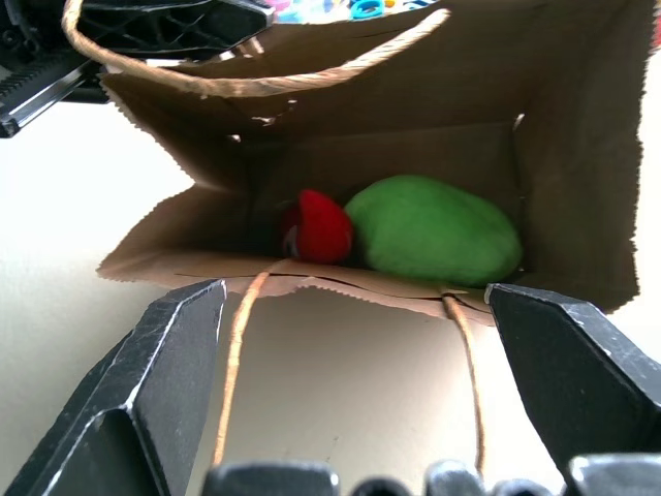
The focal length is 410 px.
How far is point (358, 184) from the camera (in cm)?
26.4
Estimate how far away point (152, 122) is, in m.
0.167
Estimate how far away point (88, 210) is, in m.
0.340
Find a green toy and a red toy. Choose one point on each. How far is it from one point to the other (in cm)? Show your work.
Green toy: pixel (420, 227), depth ≈ 21.3 cm
Red toy: pixel (315, 227), depth ≈ 21.3 cm
Offset in the image plane ≈ 5.5 cm
Depth offset = 21.3 − 21.3 = 0.0 cm
Straight-line distance = √(offset in the image plane² + depth offset²) = √(5.5² + 0.0²) = 5.5 cm
